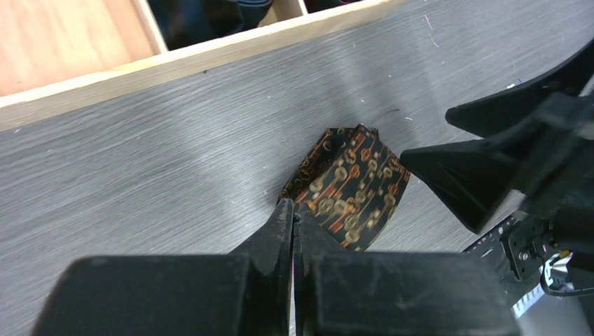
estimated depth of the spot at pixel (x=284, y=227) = 105 millimetres
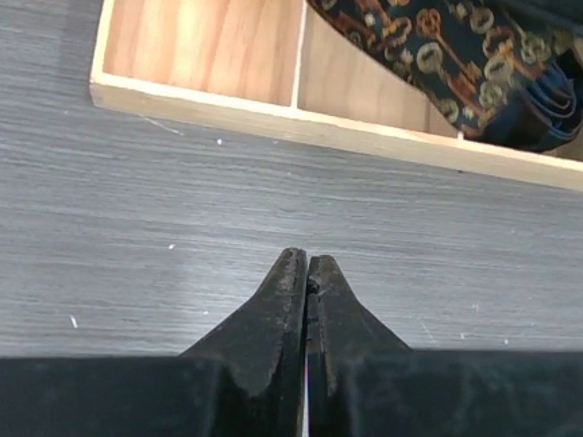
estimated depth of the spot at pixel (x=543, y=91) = 364 millimetres
